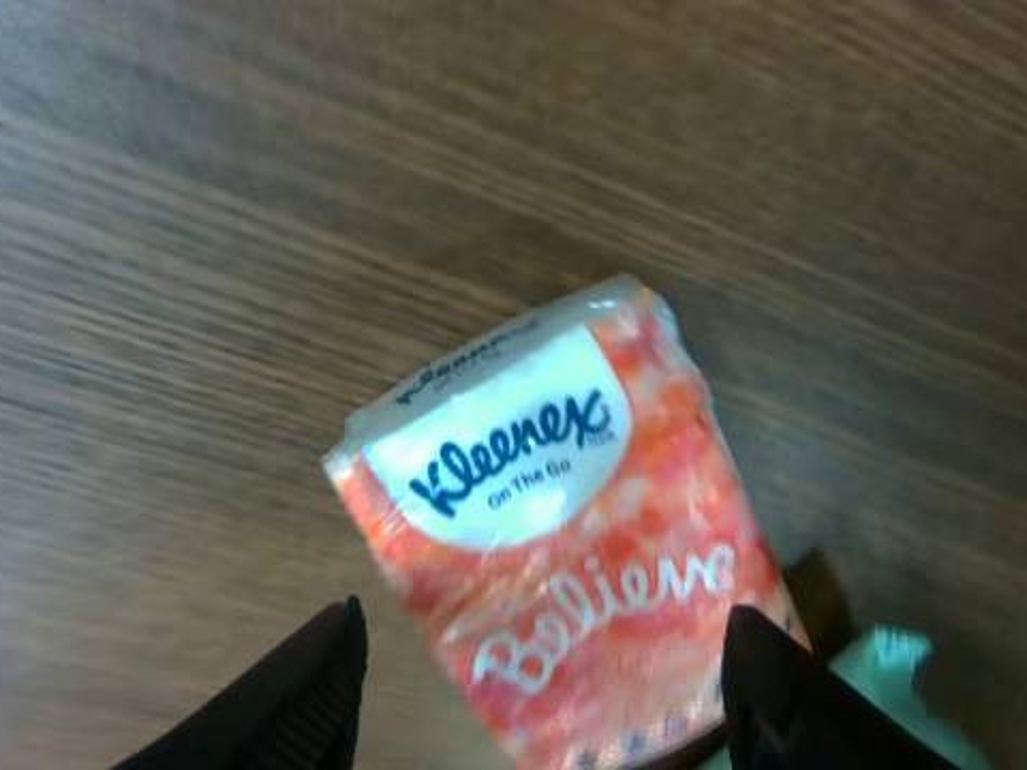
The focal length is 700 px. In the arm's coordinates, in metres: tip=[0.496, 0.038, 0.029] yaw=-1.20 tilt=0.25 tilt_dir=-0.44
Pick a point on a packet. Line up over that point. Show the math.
Packet: pixel (533, 471)
Going straight down, the gripper lands at: (528, 592)
Offset right in the image ≈ 0.000 m
Offset up in the image ≈ 0.019 m
Image right, in the arm's axes = (cos(yaw), sin(yaw)) = (cos(-1.20), sin(-1.20)) = (0.362, -0.932)
Image up, in the arm's axes = (-sin(yaw), cos(yaw)) = (0.932, 0.362)
Move = offset right * image right + offset up * image up = 0.000 * (0.362, -0.932) + 0.019 * (0.932, 0.362) = (0.018, 0.007) m
New position = tip + move = (0.496, 0.038) + (0.018, 0.007) = (0.514, 0.045) m
Distance to move = sqrt(0.018^2 + 0.007^2) = 0.019 m
Lined up before the move (within 0.02 m)? 0.019 < 0.02, so yes
